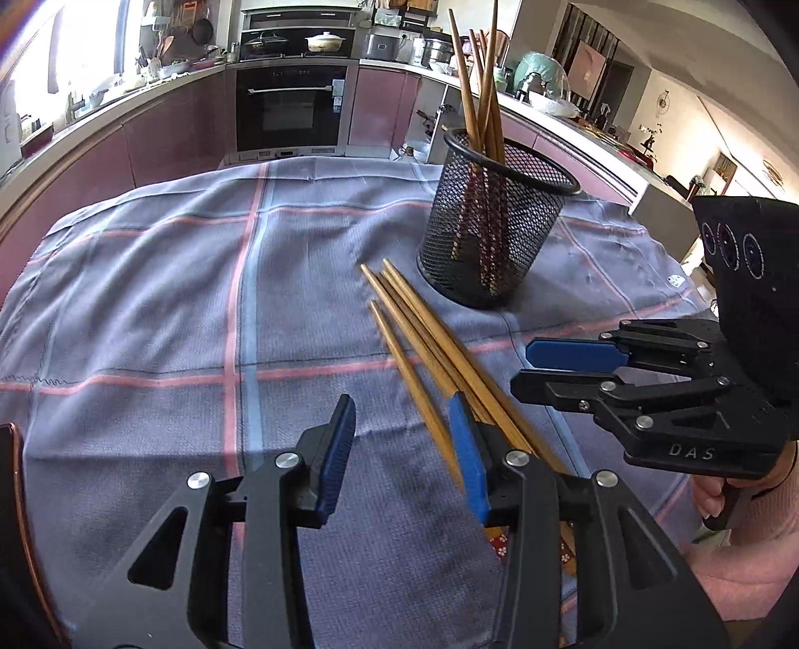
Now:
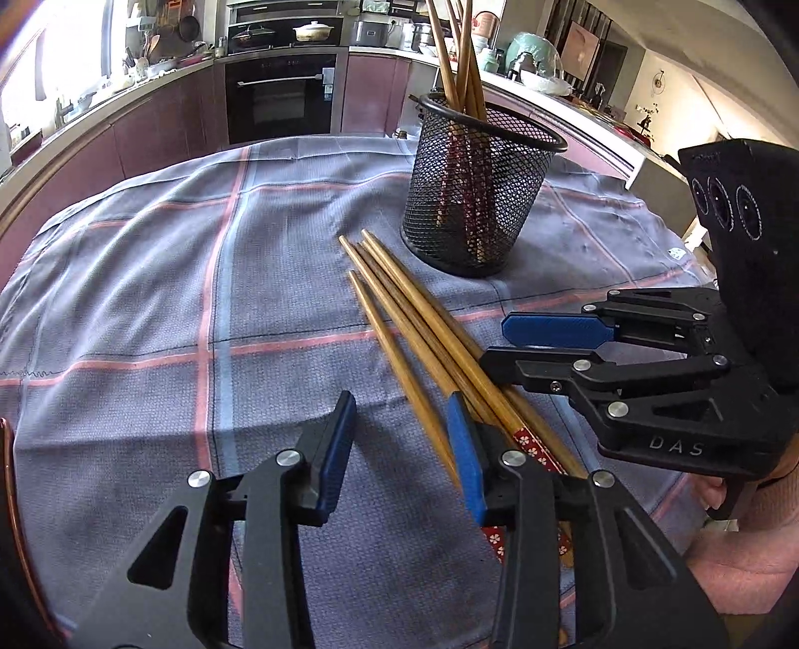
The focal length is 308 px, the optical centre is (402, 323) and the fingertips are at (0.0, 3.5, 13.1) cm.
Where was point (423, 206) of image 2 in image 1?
[440, 237]
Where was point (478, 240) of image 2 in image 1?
[492, 276]
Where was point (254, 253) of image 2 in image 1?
[277, 277]
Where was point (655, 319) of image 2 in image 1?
[664, 346]
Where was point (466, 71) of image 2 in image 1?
[487, 106]
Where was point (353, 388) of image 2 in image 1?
[376, 414]
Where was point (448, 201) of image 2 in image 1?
[464, 234]
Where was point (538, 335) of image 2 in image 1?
[560, 360]
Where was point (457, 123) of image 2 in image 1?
[479, 164]
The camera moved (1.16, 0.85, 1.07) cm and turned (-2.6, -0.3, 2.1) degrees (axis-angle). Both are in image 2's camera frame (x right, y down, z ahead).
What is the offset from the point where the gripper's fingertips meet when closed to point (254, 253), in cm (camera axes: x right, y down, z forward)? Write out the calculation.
Match in image 1: (277, 277)
Lens distortion: too large to triangulate
Depth by eye ≈ 16.9 cm
Right of the camera ≈ -9.0 cm
Down from the camera ≈ -4.2 cm
Offset = (right, down, depth) − fingertips = (-9.0, -4.2, 16.9) − (0.0, 3.5, 13.1) = (-9.0, -7.7, 3.8) cm
If I closed now, would that point be between the fingertips? no
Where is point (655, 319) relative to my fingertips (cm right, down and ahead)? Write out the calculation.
Match in image 1: (664, 346)
Lens distortion: too large to triangulate
Depth by eye ≈ 11.1 cm
Right of the camera ≈ 12.2 cm
Down from the camera ≈ -0.2 cm
Offset = (right, down, depth) − fingertips = (12.2, -0.2, 11.1) − (0.0, 3.5, 13.1) = (12.2, -3.7, -2.0) cm
If I closed now, would that point be between the fingertips? no
